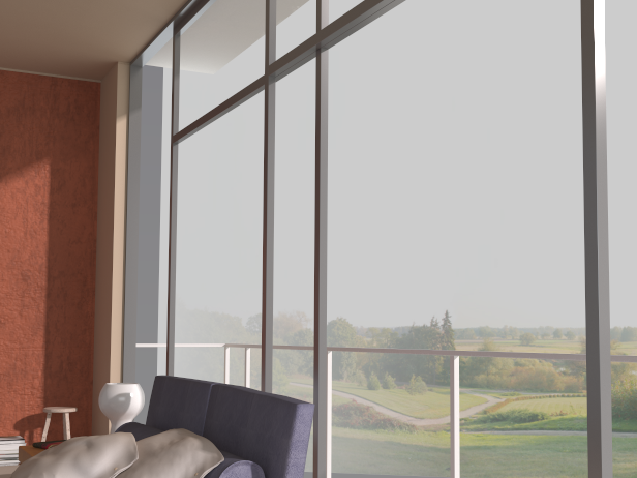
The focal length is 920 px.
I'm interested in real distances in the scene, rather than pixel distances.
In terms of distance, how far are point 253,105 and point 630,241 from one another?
407 inches

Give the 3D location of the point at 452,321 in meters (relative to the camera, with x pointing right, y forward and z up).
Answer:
(3.36, 22.83, -2.06)

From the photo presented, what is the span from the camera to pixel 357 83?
2409 centimetres

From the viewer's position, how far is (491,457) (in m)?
22.3

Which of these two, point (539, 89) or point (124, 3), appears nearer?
point (124, 3)

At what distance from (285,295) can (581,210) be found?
779 centimetres

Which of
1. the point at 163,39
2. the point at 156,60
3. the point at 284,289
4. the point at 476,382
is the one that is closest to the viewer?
the point at 163,39

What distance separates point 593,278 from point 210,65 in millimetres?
5079

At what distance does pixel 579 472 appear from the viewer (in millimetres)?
21710

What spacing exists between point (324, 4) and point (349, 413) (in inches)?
789

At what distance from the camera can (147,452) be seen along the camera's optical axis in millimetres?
3187

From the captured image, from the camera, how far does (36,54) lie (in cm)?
670

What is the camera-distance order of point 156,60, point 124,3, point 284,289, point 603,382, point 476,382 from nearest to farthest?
point 603,382 < point 124,3 < point 156,60 < point 476,382 < point 284,289

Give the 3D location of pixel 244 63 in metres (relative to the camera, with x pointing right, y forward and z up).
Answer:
(-1.99, 24.92, 4.72)

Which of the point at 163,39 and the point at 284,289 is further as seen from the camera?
the point at 284,289

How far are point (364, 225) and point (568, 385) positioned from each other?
6.46m

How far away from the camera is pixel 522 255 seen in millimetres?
22577

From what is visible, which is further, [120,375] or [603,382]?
[120,375]

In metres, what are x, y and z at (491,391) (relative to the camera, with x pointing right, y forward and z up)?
(4.27, 22.41, -3.76)

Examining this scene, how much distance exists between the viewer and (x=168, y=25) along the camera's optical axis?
235 inches

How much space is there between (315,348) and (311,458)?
795 inches

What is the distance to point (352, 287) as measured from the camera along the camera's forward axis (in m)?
23.5

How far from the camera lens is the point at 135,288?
6.72 metres
